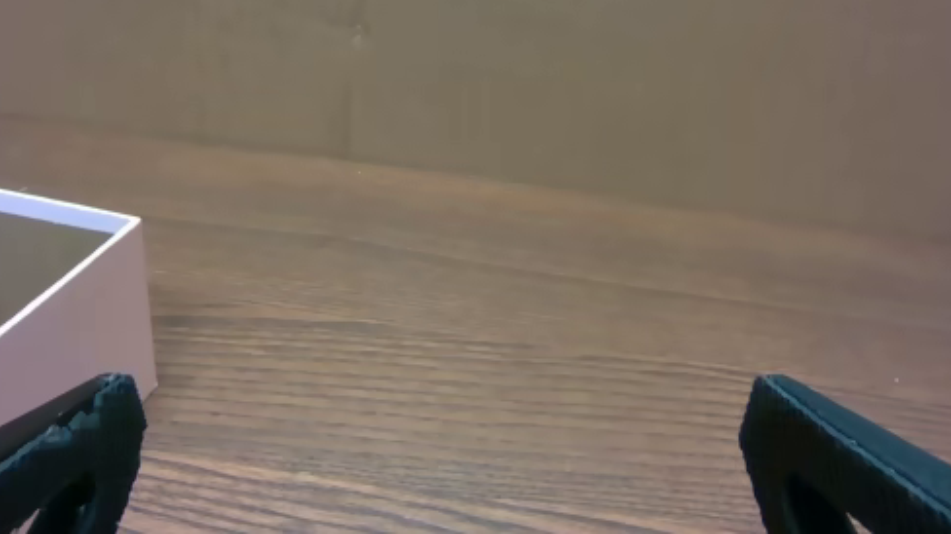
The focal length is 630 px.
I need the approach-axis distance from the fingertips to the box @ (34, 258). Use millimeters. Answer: The gripper's remaining advance to be level with the box @ (34, 258) is 200 mm.
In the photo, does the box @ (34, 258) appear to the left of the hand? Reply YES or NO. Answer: YES
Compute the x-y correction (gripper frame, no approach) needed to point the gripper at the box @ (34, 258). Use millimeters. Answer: To center the box @ (34, 258) on the tool axis, the gripper moves 204 mm left and 97 mm down.
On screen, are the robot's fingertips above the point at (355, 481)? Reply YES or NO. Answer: YES.
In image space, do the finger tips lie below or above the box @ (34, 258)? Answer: In the image, the finger tips are below the box @ (34, 258).
